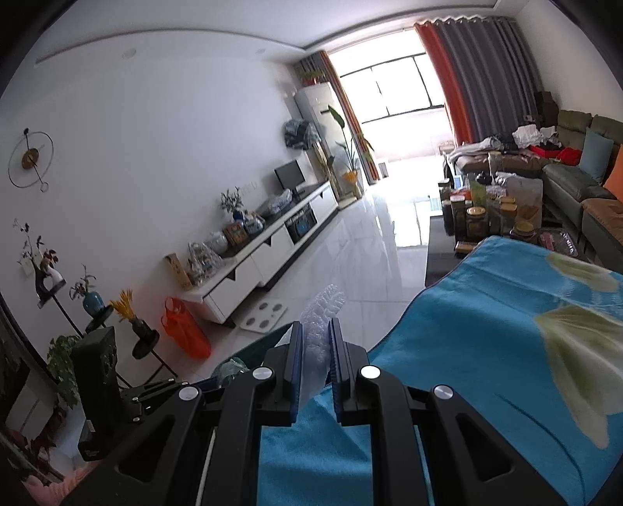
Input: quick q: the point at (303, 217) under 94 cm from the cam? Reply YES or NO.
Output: NO.
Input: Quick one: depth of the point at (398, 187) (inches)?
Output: Somewhere near 115.2 in.
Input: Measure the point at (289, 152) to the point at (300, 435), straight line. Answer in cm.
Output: The distance is about 298.7 cm.
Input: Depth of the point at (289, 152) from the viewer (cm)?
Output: That's 268.6 cm.
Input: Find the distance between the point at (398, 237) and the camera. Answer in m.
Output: I'd estimate 1.881 m.
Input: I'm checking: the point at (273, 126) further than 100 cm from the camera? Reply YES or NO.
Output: YES.
